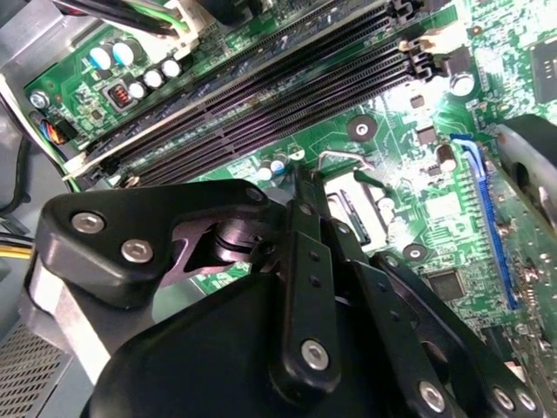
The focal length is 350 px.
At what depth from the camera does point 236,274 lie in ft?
0.668

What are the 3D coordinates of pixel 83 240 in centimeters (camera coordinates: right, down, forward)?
(-3.9, 0.7, 6.9)

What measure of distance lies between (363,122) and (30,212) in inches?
7.92

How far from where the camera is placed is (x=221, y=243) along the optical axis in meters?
0.114

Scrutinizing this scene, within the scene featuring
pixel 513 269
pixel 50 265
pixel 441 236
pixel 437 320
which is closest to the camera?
pixel 50 265

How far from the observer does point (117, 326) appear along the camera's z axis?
7.0 cm

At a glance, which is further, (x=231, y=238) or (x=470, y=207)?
(x=470, y=207)

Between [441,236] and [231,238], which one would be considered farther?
[441,236]

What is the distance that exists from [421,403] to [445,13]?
116mm

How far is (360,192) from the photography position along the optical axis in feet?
0.511

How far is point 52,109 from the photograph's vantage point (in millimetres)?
152

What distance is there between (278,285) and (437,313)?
0.169ft

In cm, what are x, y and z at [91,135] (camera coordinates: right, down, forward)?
(-8.7, -3.3, 15.9)

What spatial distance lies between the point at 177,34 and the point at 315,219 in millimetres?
74

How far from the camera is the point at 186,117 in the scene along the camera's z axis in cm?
14.0

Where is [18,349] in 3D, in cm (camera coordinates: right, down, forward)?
(-13.3, 7.3, 17.5)

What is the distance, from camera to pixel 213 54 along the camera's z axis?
0.428ft

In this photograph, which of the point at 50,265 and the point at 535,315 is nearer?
the point at 50,265

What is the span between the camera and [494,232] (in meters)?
0.149

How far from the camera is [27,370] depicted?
153mm

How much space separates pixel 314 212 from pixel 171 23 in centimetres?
7.6

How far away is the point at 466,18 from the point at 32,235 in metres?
0.259

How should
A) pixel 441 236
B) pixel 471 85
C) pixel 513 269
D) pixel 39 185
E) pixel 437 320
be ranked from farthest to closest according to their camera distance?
pixel 39 185
pixel 441 236
pixel 513 269
pixel 471 85
pixel 437 320
